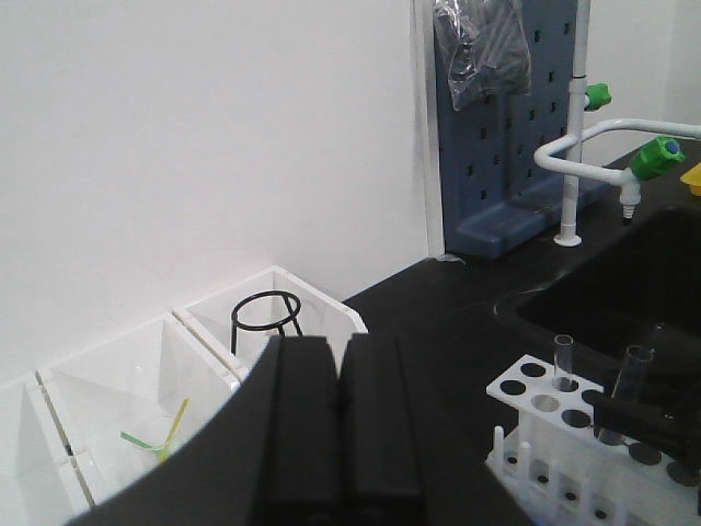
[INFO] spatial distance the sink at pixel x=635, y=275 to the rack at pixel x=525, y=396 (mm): 646
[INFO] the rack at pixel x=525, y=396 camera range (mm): 493
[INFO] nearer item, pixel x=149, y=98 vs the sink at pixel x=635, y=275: pixel x=149, y=98
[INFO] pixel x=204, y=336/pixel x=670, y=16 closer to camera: pixel x=204, y=336
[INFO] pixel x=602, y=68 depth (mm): 1124
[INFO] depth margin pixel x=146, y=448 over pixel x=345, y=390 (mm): 481
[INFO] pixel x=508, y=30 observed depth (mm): 812
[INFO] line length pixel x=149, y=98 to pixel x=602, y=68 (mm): 943
